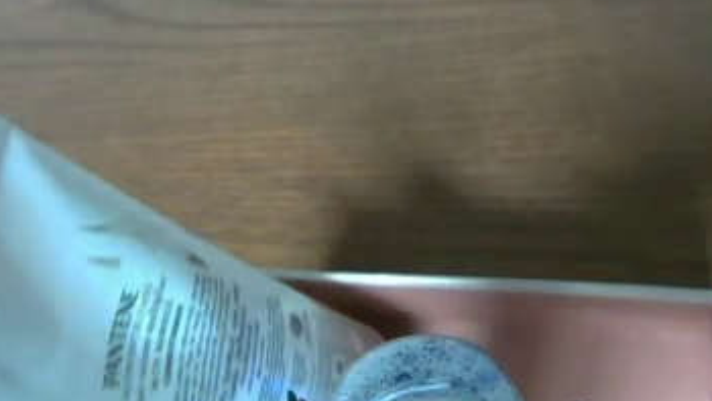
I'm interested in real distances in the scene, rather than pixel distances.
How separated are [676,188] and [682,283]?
0.044m

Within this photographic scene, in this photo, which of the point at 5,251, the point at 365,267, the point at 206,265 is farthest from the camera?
the point at 365,267

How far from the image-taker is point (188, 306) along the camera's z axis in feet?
0.552

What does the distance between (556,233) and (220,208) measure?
0.590 ft

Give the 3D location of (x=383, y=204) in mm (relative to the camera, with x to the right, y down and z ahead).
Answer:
(14, 2, 332)

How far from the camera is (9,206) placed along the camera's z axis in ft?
0.432

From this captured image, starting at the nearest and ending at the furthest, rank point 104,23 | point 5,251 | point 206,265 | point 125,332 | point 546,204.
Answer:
point 5,251, point 125,332, point 206,265, point 546,204, point 104,23

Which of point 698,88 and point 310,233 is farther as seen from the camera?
point 310,233

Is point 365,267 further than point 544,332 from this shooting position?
Yes

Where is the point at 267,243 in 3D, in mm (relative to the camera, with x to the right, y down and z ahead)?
(-45, 22, 349)

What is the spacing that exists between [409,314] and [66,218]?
16.2cm

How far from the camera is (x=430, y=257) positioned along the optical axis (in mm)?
313

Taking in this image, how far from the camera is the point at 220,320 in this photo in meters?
0.176

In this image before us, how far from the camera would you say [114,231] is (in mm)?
156

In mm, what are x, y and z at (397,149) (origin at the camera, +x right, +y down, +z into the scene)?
(22, -26, 339)

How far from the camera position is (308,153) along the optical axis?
35.8cm

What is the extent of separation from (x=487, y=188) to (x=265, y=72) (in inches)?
5.96

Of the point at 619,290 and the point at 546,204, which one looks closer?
the point at 619,290

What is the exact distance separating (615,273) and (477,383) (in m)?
0.211

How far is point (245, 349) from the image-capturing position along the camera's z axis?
0.598ft

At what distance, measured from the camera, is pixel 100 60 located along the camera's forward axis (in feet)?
1.445

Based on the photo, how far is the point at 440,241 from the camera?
31.3 centimetres

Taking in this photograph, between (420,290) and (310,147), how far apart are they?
0.503 ft
